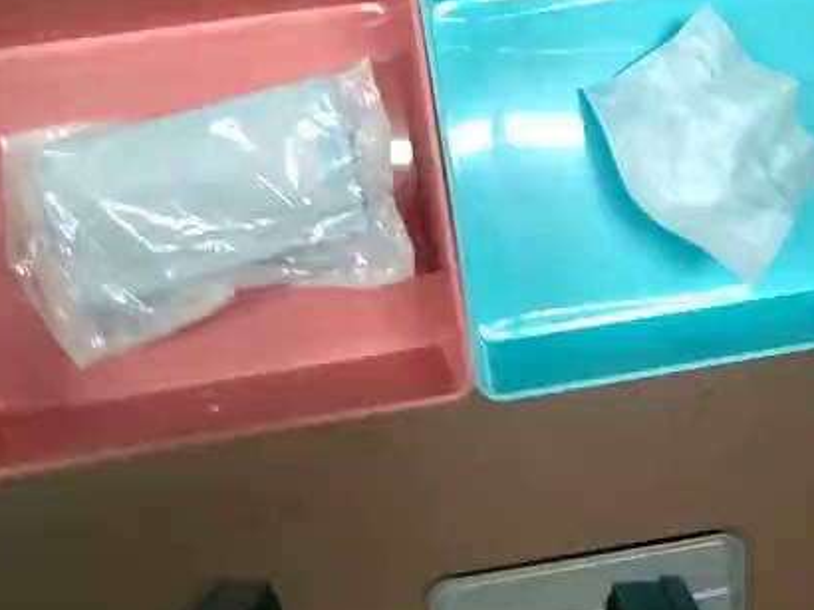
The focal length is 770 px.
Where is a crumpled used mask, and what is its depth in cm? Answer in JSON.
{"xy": [707, 150], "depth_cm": 49.9}
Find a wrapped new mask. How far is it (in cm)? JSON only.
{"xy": [201, 209], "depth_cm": 44.6}
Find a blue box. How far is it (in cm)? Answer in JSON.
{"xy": [727, 338], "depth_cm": 47.2}
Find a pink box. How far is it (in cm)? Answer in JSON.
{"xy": [151, 40], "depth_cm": 45.7}
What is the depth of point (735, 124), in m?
0.49
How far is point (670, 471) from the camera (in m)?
0.56
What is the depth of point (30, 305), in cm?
48.3
